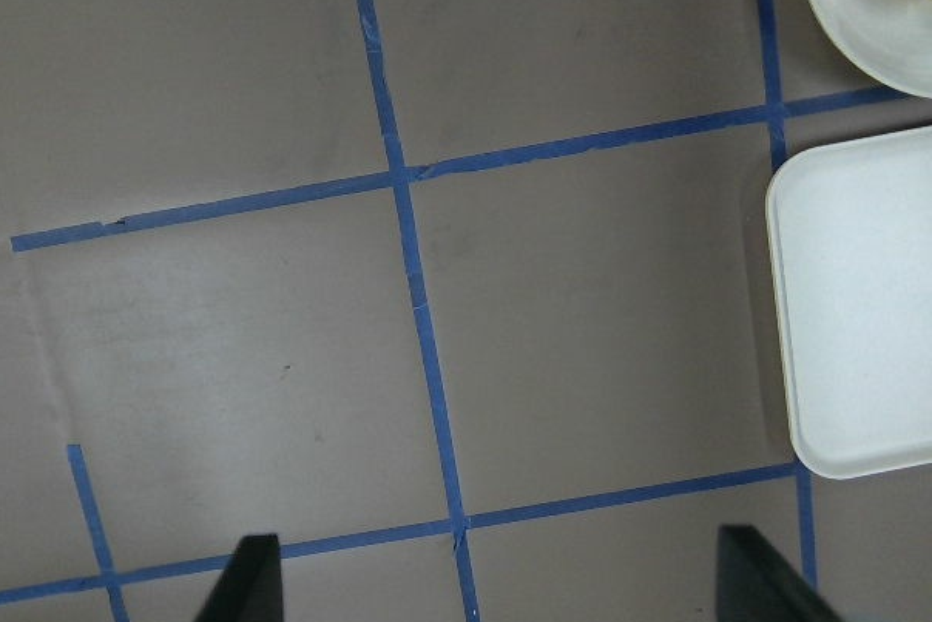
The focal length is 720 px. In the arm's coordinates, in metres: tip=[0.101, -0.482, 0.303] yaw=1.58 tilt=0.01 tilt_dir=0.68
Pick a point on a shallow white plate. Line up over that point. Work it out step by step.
Shallow white plate: at (847, 202)
Spot straight below the gripper: (458, 320)
Error right in the image ≈ 0.247 m
Error up in the image ≈ 0.071 m
Image right, in the arm's axes = (cos(yaw), sin(yaw)) = (cos(1.58), sin(1.58)) = (-0.009, 1.000)
Image up, in the arm's axes = (-sin(yaw), cos(yaw)) = (-1.000, -0.009)
Move = error right × image right + error up × image up = 0.247 × (-0.009, 1.000) + 0.071 × (-1.000, -0.009) = (-0.073, 0.246) m
New position = tip + move = (0.101, -0.482) + (-0.073, 0.246) = (0.028, -0.236) m
Distance to move = √((-0.073)² + 0.246²) = 0.257 m
Lined up before the move (within 0.02 m)? 0.257 ≥ 0.02, so no
